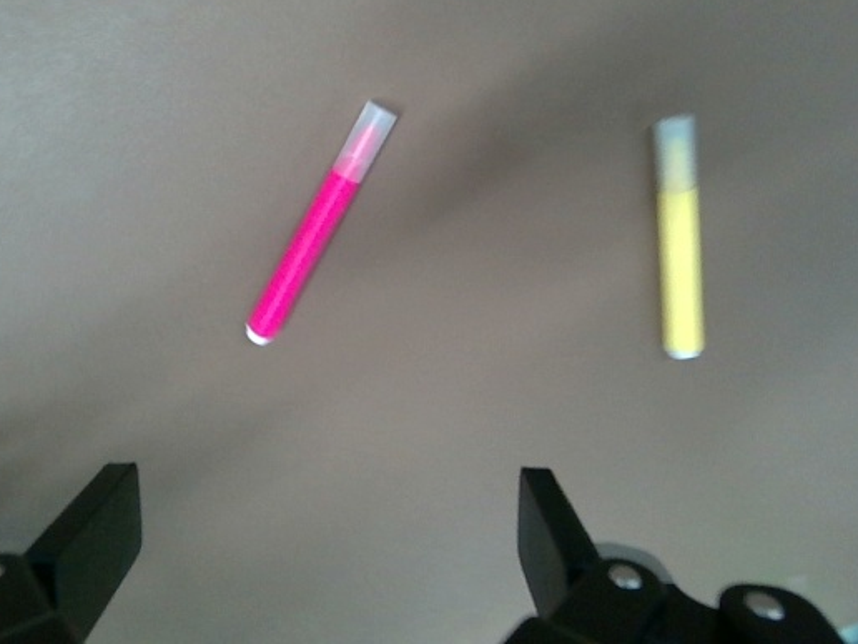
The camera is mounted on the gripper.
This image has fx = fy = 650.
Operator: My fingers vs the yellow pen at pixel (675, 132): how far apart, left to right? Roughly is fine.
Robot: right: 16cm
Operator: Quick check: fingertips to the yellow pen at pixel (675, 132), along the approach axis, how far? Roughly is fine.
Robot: 16cm
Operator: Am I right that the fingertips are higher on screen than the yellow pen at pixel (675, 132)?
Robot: no
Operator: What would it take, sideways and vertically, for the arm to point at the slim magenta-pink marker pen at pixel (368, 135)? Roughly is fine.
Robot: right: 1cm, up: 10cm
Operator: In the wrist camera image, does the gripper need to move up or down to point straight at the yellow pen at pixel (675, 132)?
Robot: up
